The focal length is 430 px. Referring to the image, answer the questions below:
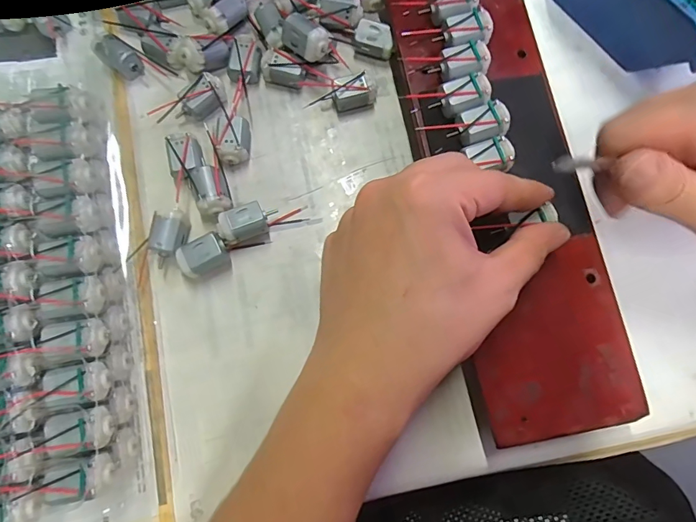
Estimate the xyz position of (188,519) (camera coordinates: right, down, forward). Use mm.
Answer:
(-86, 139, 230)

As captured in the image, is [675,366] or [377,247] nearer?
[377,247]

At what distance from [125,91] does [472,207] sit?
0.234 metres

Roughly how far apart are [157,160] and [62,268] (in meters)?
0.087

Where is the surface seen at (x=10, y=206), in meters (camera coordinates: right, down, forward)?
(-0.177, -0.029, 0.225)

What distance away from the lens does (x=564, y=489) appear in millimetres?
290

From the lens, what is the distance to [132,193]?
0.857 ft

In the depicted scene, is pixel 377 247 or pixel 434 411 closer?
pixel 377 247

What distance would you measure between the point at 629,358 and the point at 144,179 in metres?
0.296

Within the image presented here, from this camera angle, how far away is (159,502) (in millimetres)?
232

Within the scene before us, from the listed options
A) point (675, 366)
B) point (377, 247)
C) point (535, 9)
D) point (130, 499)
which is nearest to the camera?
point (377, 247)

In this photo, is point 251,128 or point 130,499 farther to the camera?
point 251,128

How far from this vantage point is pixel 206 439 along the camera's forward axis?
233 millimetres

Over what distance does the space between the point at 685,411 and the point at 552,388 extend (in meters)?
0.094

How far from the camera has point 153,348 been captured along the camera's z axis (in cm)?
24.7

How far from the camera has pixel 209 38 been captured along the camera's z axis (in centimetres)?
27.0

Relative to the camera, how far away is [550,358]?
22.3 cm

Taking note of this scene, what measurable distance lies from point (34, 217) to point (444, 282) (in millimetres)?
206

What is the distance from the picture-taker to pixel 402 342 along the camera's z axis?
0.165 m

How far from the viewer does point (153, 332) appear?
0.249 meters

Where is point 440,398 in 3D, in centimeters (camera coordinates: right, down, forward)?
(5.3, 7.9, 24.4)

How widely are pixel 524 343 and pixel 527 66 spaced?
16.6 cm

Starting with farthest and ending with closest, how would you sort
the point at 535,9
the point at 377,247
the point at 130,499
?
the point at 535,9, the point at 130,499, the point at 377,247
